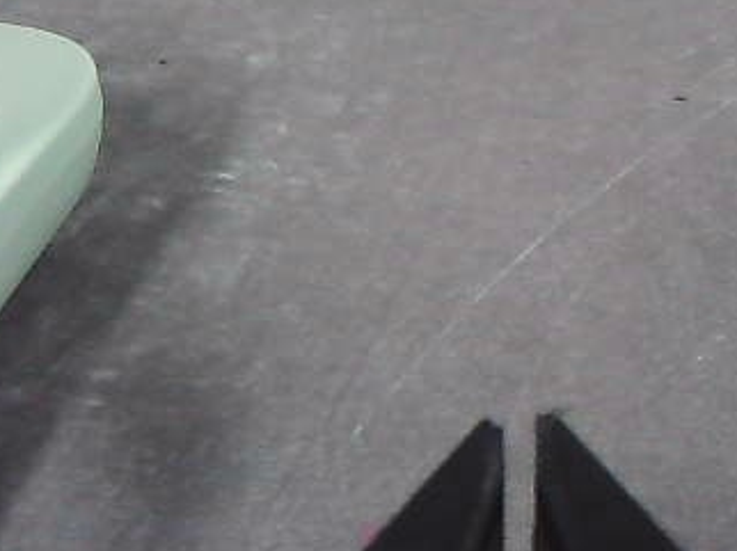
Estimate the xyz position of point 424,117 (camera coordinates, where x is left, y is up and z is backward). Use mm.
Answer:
(-22, 64, -417)

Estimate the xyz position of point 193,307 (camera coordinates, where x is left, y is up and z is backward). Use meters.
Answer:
(0.053, -0.009, -0.327)

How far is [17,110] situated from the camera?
309 mm

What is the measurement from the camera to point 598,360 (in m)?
0.30

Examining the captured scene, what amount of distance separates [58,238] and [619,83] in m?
0.24

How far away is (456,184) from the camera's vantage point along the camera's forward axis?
0.38 m

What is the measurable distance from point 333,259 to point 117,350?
0.07m

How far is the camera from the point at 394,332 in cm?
31.5

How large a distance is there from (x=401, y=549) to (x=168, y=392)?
0.21 meters

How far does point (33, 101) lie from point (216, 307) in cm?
8.0

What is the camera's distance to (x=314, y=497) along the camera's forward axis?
10.56 inches

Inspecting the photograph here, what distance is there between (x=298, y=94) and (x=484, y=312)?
15.6 cm

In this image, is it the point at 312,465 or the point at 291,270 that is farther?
the point at 291,270

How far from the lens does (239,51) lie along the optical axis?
464mm

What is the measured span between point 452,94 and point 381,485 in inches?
8.31

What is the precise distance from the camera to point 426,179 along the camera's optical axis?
381 mm

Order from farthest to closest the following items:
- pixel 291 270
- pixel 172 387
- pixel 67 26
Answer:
1. pixel 67 26
2. pixel 291 270
3. pixel 172 387

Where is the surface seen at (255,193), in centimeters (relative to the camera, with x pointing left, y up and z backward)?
(4.0, 3.0, -37.6)

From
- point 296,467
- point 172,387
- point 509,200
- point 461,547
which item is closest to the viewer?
point 461,547

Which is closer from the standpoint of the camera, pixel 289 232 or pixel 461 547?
pixel 461 547

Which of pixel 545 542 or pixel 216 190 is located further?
pixel 216 190

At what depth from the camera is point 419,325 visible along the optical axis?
1.042 ft

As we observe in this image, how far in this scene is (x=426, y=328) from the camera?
12.46 inches
